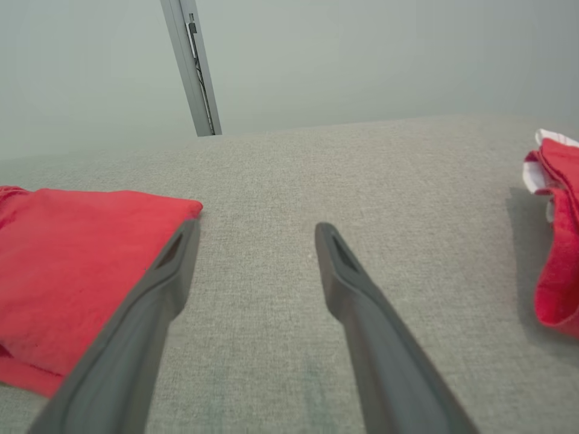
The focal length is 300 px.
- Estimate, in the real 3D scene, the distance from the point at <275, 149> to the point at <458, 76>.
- roughly 0.497m
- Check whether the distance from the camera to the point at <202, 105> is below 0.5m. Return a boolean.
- false
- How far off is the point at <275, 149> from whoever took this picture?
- roughly 0.352m
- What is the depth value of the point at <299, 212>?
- roughly 0.246m
